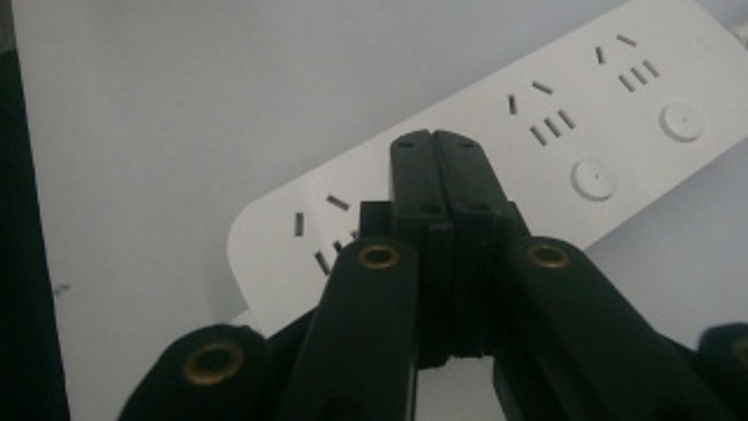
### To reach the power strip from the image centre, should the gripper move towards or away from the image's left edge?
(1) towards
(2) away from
2

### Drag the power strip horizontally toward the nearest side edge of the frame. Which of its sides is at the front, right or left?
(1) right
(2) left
1

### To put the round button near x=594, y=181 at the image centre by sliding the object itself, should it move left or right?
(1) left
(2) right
1

